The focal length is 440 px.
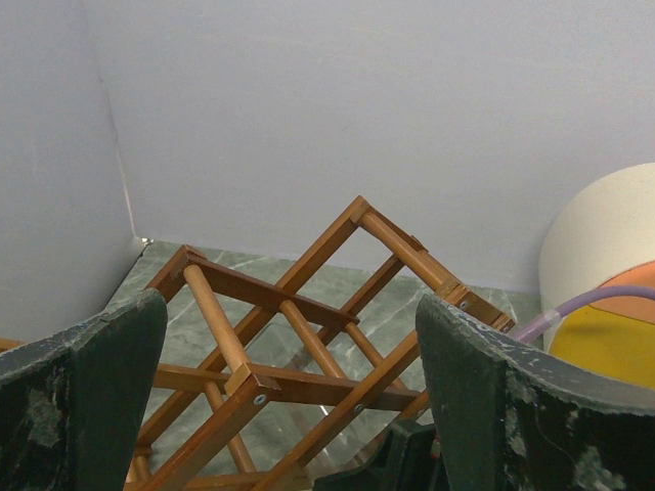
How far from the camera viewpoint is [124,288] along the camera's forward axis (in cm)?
59.9

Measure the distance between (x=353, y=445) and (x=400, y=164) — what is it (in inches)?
13.18

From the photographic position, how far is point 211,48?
51.2 cm

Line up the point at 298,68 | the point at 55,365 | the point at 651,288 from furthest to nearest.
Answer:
the point at 298,68 > the point at 651,288 > the point at 55,365

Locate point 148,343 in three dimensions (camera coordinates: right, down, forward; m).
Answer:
(-0.053, 0.029, 0.128)

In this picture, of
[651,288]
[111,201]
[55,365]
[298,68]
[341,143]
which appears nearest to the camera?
[55,365]

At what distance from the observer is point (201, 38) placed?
1.659ft

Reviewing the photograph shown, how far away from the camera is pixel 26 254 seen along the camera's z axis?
1.482 ft

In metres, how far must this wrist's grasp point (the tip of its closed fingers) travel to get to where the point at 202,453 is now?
0.152

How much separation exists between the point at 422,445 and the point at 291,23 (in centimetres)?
43.6

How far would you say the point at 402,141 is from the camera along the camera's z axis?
0.549 meters

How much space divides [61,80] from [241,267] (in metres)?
0.326

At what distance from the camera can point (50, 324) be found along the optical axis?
0.507 meters

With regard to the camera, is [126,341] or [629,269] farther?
[629,269]

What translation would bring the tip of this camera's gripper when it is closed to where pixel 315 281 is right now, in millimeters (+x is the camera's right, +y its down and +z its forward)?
(-5, 34, 490)

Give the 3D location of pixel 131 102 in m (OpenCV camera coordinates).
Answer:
(-0.256, -0.186, 0.564)

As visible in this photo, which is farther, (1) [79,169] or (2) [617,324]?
(1) [79,169]

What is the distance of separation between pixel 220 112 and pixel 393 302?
34.3 centimetres

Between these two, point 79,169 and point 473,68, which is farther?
point 79,169

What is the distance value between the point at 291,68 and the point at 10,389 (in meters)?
0.501

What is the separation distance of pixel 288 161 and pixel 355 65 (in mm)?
149

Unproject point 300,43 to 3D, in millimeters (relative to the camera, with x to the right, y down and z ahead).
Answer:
(-31, -227, 496)

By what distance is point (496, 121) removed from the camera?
0.518 m

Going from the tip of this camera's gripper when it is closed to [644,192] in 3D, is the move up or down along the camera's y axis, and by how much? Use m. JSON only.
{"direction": "up", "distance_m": 0.069}

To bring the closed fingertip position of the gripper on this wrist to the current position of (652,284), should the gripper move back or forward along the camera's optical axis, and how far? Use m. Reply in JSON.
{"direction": "forward", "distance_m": 0.212}

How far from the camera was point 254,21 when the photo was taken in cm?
48.8

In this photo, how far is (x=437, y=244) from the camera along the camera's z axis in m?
0.628
